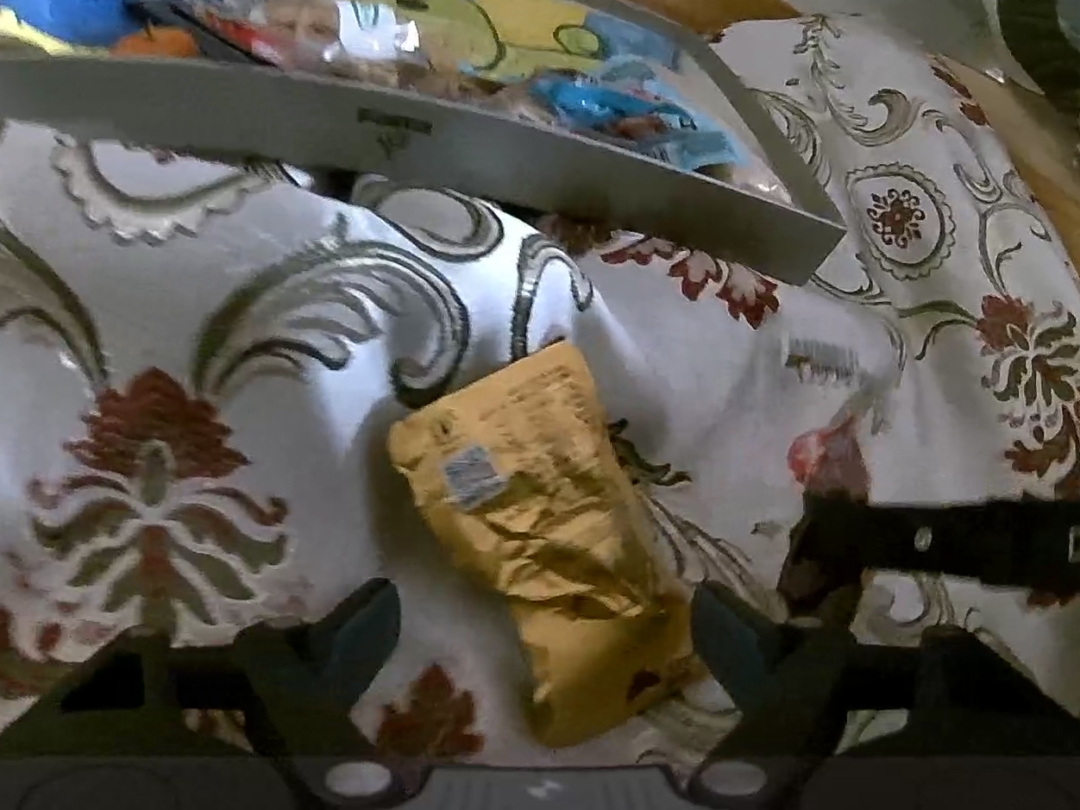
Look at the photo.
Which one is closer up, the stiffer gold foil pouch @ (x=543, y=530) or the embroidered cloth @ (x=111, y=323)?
embroidered cloth
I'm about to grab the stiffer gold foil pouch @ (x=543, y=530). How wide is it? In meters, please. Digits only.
0.047
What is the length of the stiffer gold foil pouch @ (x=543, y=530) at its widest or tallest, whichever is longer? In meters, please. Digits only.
0.097
